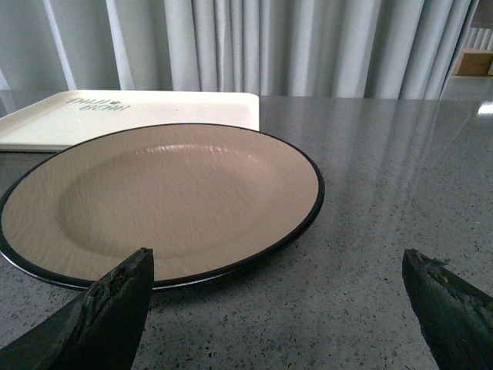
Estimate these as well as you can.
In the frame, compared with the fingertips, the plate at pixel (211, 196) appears higher.
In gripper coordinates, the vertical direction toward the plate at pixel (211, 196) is down.
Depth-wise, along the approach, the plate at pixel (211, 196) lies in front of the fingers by 0.15 m.
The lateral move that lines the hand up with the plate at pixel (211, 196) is 0.04 m to the left.
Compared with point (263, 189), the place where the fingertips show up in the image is lower.
